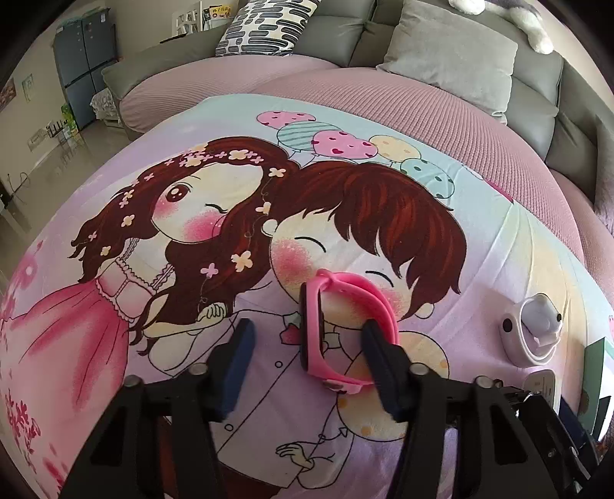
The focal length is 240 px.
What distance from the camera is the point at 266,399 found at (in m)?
0.10

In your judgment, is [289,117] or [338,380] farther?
[289,117]

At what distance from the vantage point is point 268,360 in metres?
0.11

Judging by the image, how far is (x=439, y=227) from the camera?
0.501ft

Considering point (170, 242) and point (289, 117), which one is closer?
point (170, 242)

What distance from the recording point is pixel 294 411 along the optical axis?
0.319 ft

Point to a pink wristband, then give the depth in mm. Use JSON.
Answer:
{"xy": [345, 330], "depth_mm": 119}

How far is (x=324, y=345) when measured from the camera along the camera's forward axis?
115 millimetres

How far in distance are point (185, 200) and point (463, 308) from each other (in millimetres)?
205

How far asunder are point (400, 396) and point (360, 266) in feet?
0.26

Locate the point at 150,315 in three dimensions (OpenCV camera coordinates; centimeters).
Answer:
(-9.1, 3.0, 11.4)

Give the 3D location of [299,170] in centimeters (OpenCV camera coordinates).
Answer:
(-0.5, -7.2, 17.2)

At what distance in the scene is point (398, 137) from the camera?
22.8 cm

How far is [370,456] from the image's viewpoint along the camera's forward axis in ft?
0.28

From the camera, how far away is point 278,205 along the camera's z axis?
0.15 metres

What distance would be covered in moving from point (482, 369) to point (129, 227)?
0.866 ft

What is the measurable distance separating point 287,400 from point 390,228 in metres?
0.12

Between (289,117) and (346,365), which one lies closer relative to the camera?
(346,365)
